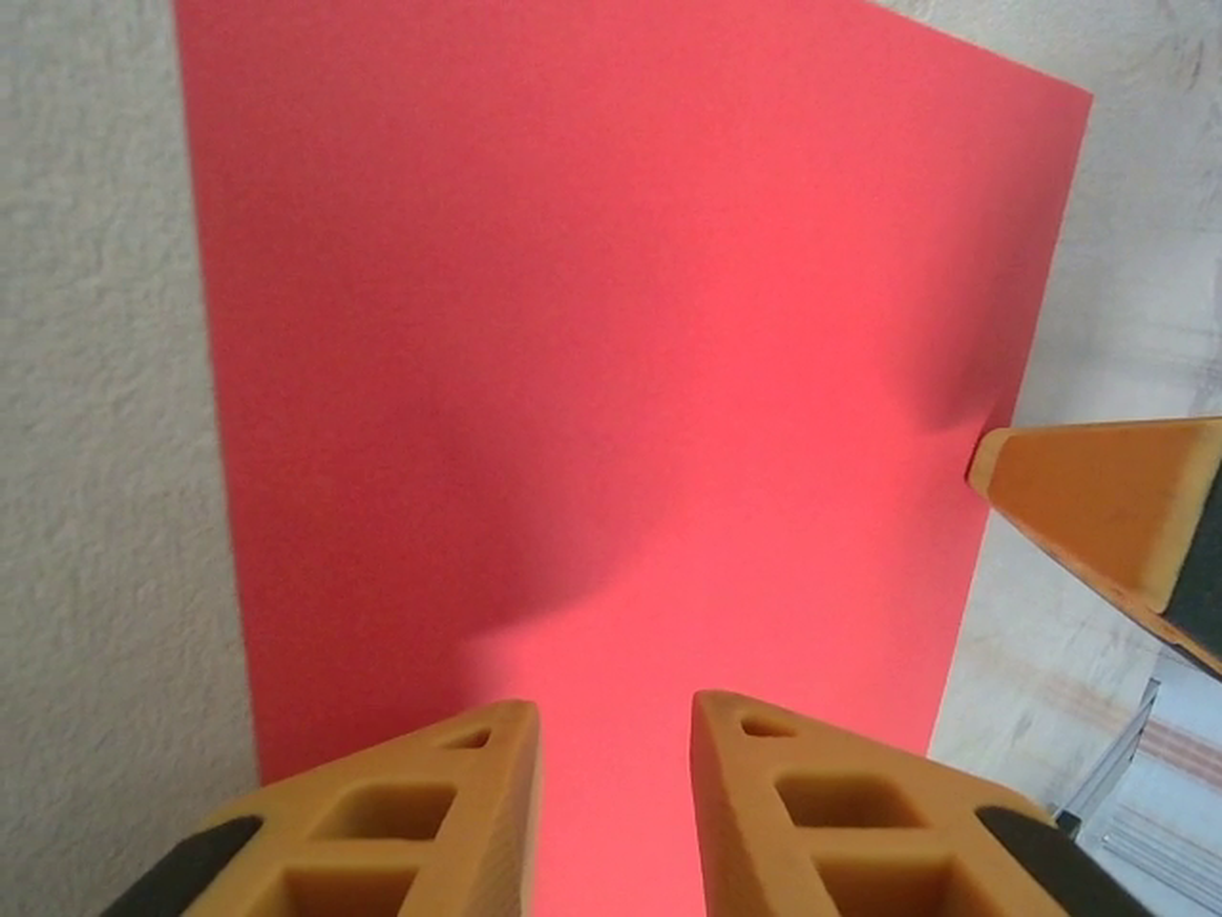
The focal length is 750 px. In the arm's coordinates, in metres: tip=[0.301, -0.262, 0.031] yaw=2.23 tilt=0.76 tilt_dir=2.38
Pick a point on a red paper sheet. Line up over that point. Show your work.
Red paper sheet: pixel (621, 310)
Going straight down, the gripper lands at: (530, 667)
Error right in the image ≈ 0.015 m
Error up in the image ≈ 0.049 m
Image right, in the arm's axes = (cos(yaw), sin(yaw)) = (cos(2.23), sin(2.23)) = (-0.612, 0.790)
Image up, in the arm's axes = (-sin(yaw), cos(yaw)) = (-0.790, -0.612)
Move = error right × image right + error up × image up = 0.015 × (-0.612, 0.790) + 0.049 × (-0.790, -0.612) = (-0.048, -0.018) m
Goal = tip + move = (0.301, -0.262) + (-0.048, -0.018) = (0.253, -0.280) m
Distance to move = √((-0.048)² + (-0.018)²) = 0.051 m
Lined up before moving (within 0.02 m)? 0.051 ≥ 0.02, so no
